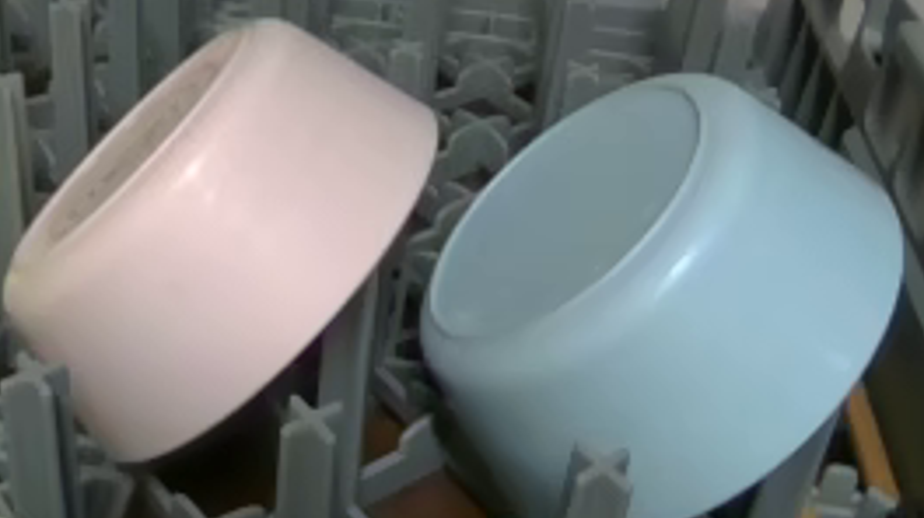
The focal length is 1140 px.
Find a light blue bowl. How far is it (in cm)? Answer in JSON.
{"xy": [663, 299], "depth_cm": 22.7}
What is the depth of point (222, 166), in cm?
24.1
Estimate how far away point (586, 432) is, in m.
0.236
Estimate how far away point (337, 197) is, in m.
0.245
